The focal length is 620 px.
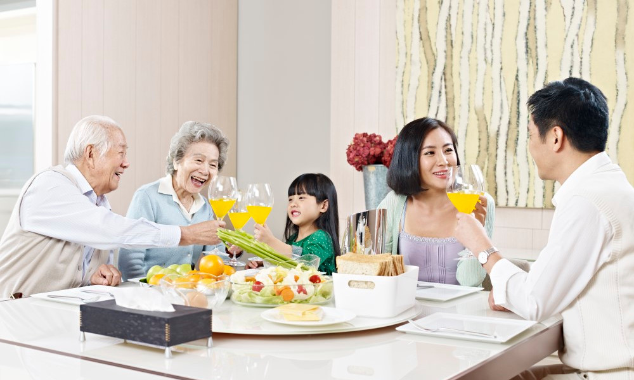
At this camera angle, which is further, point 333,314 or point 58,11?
point 58,11

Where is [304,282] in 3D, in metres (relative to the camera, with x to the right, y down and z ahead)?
(-0.03, 0.23, 1.57)

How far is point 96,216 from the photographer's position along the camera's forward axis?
6.72 ft

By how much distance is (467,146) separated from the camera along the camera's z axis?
3.81 m

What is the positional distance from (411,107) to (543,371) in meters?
2.56

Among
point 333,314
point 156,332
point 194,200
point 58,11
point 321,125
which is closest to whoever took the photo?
point 156,332

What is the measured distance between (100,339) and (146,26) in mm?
3207

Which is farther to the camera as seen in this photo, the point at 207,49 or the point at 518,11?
the point at 207,49

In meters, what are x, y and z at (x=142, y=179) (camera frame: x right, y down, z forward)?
(-1.13, -0.07, 4.03)

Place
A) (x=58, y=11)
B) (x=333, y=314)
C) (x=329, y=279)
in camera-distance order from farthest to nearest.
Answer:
1. (x=58, y=11)
2. (x=329, y=279)
3. (x=333, y=314)

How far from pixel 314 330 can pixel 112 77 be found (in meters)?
3.00

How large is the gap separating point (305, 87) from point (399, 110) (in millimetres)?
839

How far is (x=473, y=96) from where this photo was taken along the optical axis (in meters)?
3.80

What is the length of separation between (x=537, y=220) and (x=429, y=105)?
96 centimetres

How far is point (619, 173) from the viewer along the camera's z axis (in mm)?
1547

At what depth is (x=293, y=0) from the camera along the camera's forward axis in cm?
456

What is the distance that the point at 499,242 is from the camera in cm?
377

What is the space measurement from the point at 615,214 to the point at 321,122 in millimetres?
3185

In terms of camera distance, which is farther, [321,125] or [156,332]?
[321,125]

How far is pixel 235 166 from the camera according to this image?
486cm

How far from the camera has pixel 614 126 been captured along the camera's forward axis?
11.1ft

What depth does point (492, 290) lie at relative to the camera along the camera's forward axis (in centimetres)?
155

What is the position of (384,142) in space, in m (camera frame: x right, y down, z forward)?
(0.44, -0.31, 4.02)
